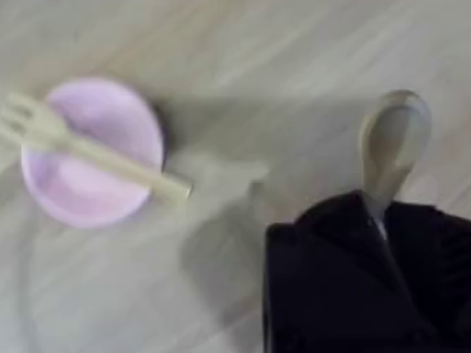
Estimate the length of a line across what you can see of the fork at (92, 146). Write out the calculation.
Real span ~ 11.7 cm
Endpoints: (0, 112), (190, 183)
Span in pixels = sqrt((190 - 0)**2 + (183 - 112)**2) = 203 px
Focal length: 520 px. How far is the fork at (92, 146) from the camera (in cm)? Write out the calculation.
Depth = focal length * real span / span in pixels = 520 * 11.7 / 203 = 30.0 cm
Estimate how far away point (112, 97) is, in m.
0.291
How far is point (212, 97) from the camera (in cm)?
30.3
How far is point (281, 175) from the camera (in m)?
0.304
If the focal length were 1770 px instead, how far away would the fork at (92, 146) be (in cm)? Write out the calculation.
Depth = focal length * real span / span in pixels = 1770 * 11.7 / 203 = 102.0 cm
